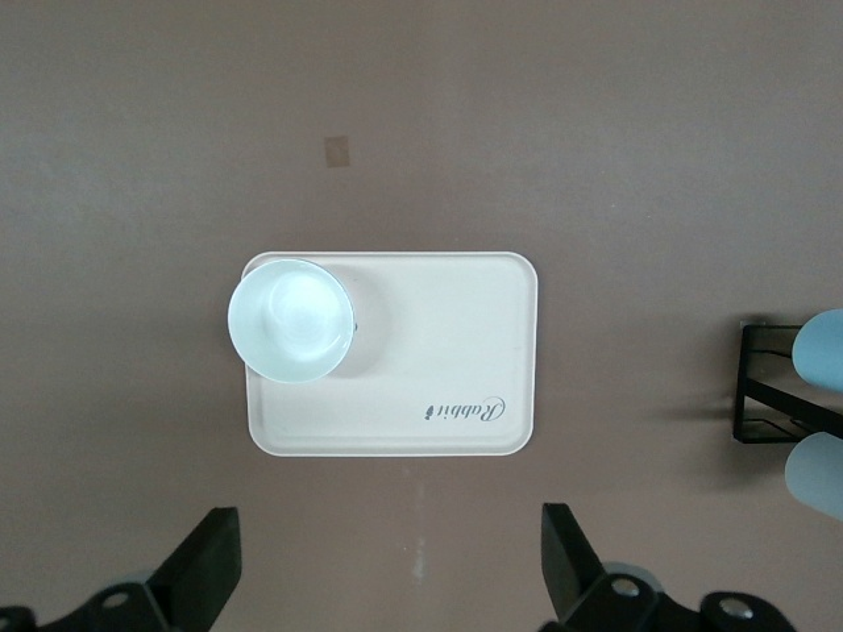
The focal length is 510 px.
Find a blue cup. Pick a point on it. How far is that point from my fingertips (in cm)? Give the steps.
Where the fingertips would meet: at (393, 514), depth ≈ 16.4 cm
Blue cup: at (823, 349), depth ≈ 45.3 cm
Ahead = object depth − fingertip depth = 45.3 − 16.4 = 28.9 cm
Right of the fingertips ≈ 36.7 cm
Down from the fingertips ≈ -3.7 cm
Straight-line distance = √(ahead² + right² + down²) = √(28.9² + 36.7² + (-3.7)²) = 46.9 cm
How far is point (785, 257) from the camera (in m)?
0.54
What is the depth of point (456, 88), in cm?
51.0
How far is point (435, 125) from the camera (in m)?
0.52
